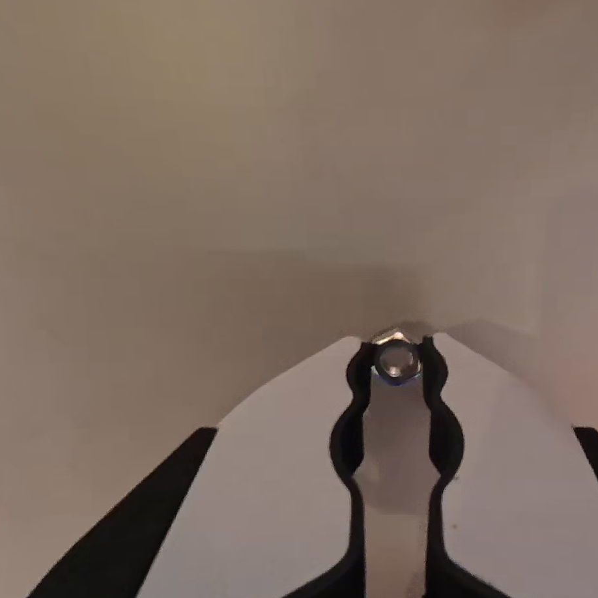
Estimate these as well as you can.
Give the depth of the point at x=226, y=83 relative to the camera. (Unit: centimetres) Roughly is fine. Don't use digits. fifteen centimetres
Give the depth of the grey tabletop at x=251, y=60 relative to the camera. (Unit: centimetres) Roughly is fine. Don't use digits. fifteen centimetres
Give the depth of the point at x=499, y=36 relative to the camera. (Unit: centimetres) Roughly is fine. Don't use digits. fourteen centimetres
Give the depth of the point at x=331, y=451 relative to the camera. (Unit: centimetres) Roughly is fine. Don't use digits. nine centimetres
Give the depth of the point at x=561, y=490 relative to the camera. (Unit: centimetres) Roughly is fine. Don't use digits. seven centimetres
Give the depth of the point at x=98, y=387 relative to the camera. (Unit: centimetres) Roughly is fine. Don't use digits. eighteen centimetres
